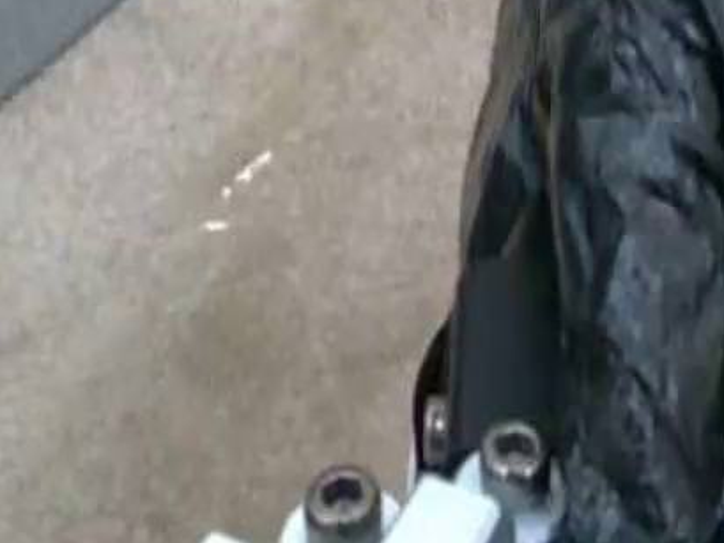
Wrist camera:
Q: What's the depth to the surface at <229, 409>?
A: Looking through the camera, the surface at <229, 409> is about 46 cm away.
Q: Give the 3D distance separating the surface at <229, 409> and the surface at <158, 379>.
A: The direct distance between the surface at <229, 409> and the surface at <158, 379> works out to 4 cm.
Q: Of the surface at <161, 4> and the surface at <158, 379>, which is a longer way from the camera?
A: Measured from the camera, the farther of the surface at <161, 4> and the surface at <158, 379> is the surface at <161, 4>.
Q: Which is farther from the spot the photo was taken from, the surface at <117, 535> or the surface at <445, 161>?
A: Comparing the surface at <445, 161> and the surface at <117, 535>, the more distant object is the surface at <445, 161>.
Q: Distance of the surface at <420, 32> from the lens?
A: The camera sees the surface at <420, 32> at a depth of 59 cm.
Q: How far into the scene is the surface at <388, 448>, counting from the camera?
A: The distance between the lens and the surface at <388, 448> is 46 cm.
